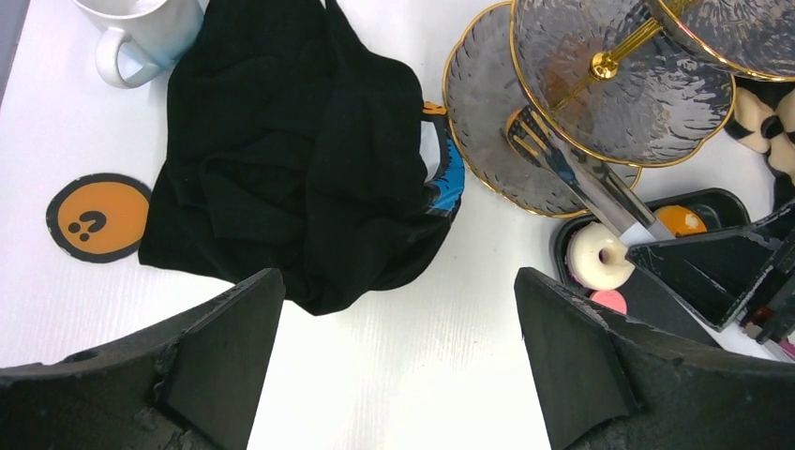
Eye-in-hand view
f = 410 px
Which horizontal direction must the orange smiley coaster at (97, 210) itself travel to be centred in the picture? Answer in JSON.

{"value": "right"}

In which direction, left or right, would the white mug at (150, 25) need to slide to be horizontally centred in this wrist-camera image? Answer in JSON.

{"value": "right"}

For the orange smiley coaster at (97, 210), the stationary target, which direction must the black cloth at (291, 192) be moved horizontally in the image? Answer in JSON.

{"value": "left"}

In the camera image, is the white mug at (150, 25) up or down from the orange smiley coaster at (97, 210)? Answer in JSON.

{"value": "up"}

Regarding the picture, is the black cloth at (291, 192) down or up from the white mug at (150, 25)? Answer in JSON.

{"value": "down"}

